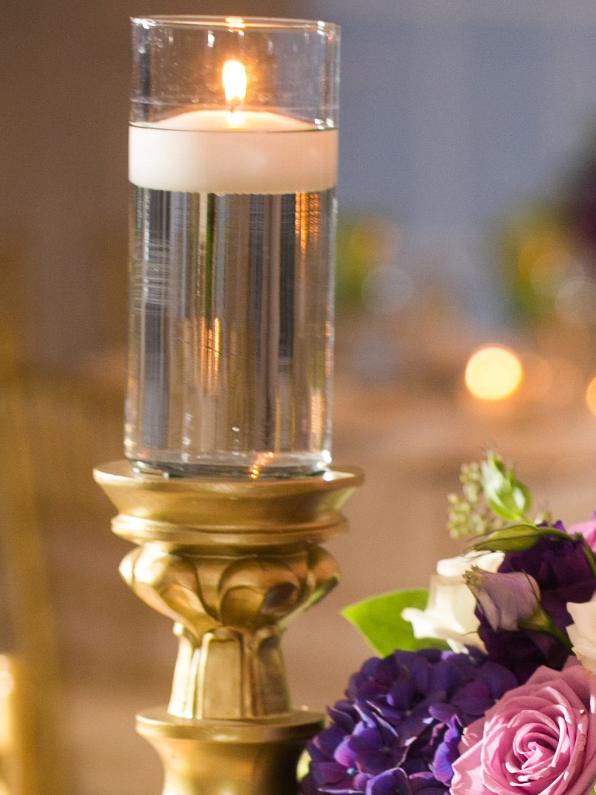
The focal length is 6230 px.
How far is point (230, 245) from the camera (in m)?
2.634
